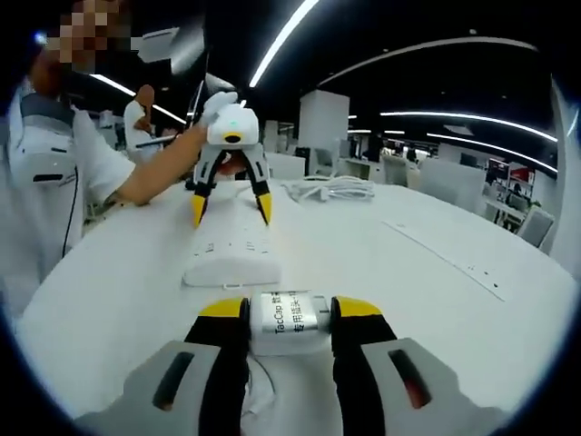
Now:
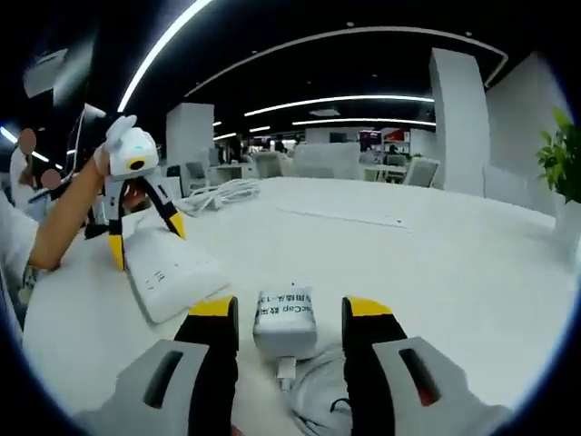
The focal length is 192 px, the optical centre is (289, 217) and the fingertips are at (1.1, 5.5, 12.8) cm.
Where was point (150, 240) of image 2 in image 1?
[230, 211]
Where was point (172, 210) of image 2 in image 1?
[265, 189]
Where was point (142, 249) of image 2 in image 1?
[218, 217]
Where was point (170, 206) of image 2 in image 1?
[263, 185]
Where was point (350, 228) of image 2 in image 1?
[442, 271]
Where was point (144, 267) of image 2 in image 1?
[207, 234]
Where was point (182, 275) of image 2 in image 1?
[227, 255]
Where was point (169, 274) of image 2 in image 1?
[217, 250]
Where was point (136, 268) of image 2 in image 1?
[199, 232]
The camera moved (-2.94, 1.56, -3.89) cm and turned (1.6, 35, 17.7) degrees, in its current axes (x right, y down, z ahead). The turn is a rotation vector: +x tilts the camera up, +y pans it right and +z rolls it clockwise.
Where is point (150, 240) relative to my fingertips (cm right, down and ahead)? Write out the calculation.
Same point in image 1: (230, 211)
Lens distortion: too large to triangulate
Depth ≈ 21.1 cm
Right of the camera ≈ -19.1 cm
Down from the camera ≈ 3.1 cm
From the fingertips = (right, down, depth) - fingertips = (-19.1, 3.1, 21.1) - (1.1, 5.5, 12.8) = (-20.2, -2.4, 8.3) cm
Between the fingers? no
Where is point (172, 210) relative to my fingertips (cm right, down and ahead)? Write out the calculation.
Same point in image 1: (265, 189)
Lens distortion: too large to triangulate
Depth ≈ 26.4 cm
Right of the camera ≈ -18.5 cm
Down from the camera ≈ -1.2 cm
From the fingertips = (right, down, depth) - fingertips = (-18.5, -1.2, 26.4) - (1.1, 5.5, 12.8) = (-19.6, -6.7, 13.6) cm
Between the fingers? no
